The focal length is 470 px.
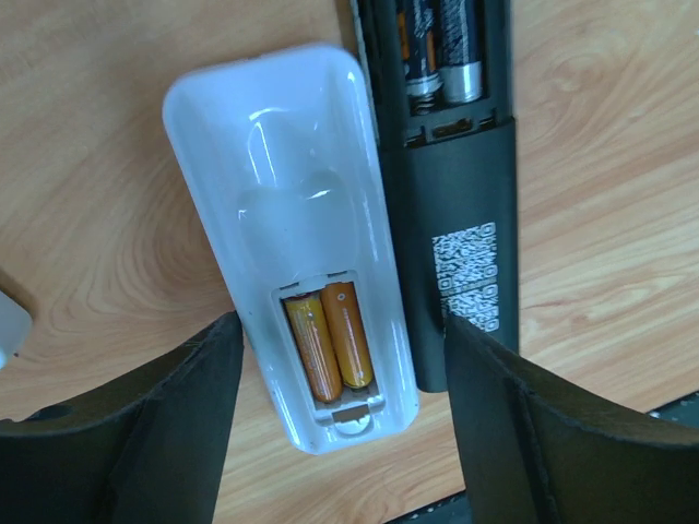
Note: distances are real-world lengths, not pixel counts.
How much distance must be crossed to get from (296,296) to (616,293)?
0.408ft

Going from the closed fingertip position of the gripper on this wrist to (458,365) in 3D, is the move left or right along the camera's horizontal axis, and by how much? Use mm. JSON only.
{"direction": "right", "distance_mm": 32}

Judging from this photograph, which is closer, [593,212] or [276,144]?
[276,144]

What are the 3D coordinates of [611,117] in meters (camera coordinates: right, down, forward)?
(0.079, -0.044, 0.143)

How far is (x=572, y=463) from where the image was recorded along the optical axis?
6.5cm

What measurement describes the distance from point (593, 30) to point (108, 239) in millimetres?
149

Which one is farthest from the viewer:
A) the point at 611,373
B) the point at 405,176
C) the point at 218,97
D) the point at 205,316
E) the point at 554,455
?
the point at 611,373

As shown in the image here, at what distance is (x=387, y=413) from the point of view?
0.524 feet

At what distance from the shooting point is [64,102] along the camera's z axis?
117 millimetres

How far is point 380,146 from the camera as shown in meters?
0.126

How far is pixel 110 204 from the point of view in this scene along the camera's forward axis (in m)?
0.131

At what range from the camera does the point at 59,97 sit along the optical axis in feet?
0.381

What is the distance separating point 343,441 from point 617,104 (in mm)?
139

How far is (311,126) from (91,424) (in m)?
0.076

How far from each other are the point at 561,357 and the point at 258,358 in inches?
4.85

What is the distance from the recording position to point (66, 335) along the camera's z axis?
0.488 ft

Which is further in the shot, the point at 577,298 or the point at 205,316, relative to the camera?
the point at 577,298

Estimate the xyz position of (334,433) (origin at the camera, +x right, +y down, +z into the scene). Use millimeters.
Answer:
(-5, 59, 161)

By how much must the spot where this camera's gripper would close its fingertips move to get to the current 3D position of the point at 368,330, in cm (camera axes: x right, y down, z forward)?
(0.8, 0.2, -0.8)

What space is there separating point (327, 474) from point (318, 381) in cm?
7.6

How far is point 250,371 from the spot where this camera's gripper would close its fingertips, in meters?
0.044

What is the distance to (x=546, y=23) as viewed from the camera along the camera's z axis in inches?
4.98

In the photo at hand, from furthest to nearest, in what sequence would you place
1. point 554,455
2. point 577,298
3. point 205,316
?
point 577,298 → point 205,316 → point 554,455

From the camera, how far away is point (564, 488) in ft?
0.223

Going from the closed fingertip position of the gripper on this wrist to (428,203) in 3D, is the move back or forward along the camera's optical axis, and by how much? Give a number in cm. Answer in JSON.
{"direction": "back", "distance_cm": 1.9}

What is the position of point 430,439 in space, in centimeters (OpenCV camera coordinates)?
(3.5, 7.6, 20.2)

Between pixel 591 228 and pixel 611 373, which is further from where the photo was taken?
pixel 611 373
